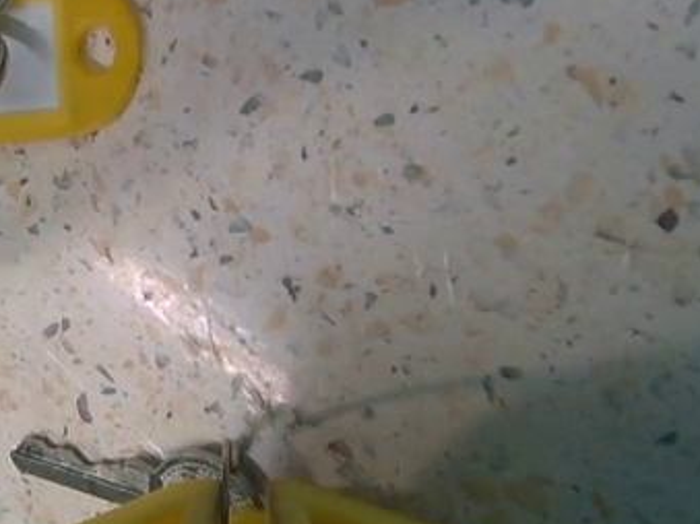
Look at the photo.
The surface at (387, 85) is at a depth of 90 mm.
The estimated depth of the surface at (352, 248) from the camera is 94 mm.
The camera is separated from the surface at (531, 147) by 86 mm.
